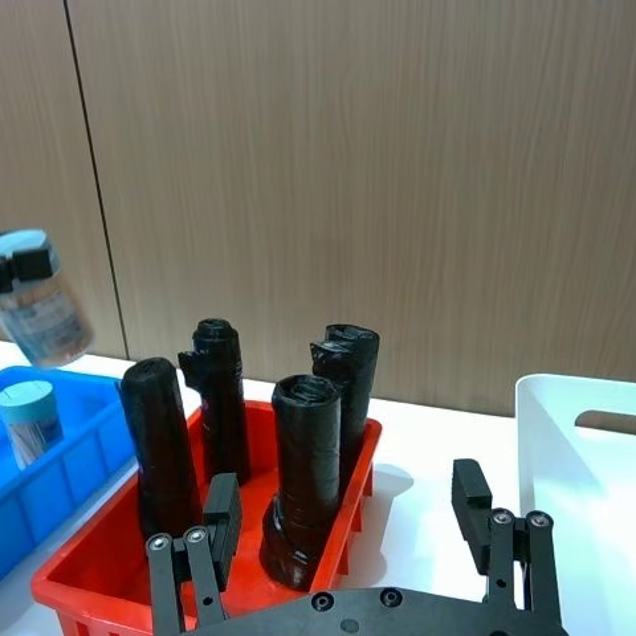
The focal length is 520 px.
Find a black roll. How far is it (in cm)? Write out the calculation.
Pixel: (300, 516)
Edge pixels: (280, 480), (338, 485)
Apparent size = sqrt((338 - 280)**2 + (485 - 480)**2) = 58 px
Physical size ~ 4.1 cm
Distance = focal length * physical size / apparent size = 520 * 4.1 / 58 = 36.8 cm
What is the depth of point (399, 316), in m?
0.613
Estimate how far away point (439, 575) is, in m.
0.406
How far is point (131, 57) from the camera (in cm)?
60.1
